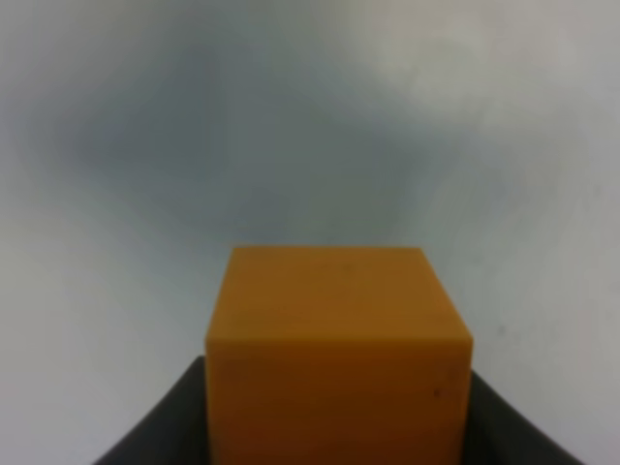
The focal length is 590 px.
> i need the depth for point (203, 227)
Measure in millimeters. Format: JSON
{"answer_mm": 194}
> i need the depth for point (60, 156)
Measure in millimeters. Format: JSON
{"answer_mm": 186}
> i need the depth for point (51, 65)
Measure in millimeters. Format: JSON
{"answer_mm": 175}
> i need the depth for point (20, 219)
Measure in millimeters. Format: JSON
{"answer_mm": 196}
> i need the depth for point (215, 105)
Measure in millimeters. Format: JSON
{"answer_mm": 178}
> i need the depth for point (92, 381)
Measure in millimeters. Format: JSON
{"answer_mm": 223}
